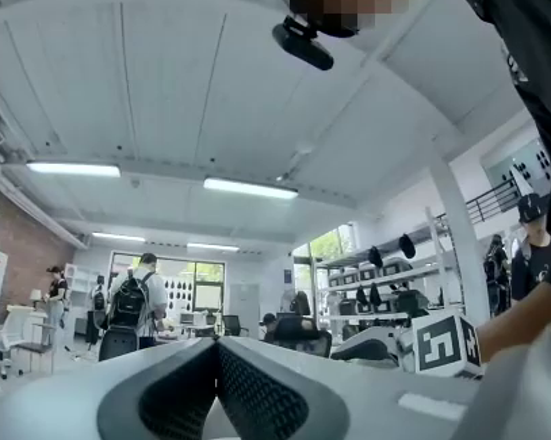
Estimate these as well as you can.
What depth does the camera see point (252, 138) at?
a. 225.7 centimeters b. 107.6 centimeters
a
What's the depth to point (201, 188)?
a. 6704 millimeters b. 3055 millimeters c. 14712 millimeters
b
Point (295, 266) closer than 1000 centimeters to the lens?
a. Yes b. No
a
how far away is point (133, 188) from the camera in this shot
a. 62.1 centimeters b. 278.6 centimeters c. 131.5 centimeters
b
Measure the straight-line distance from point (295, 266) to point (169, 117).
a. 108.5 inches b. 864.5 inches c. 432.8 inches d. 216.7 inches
d
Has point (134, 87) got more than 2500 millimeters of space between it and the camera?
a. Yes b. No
b
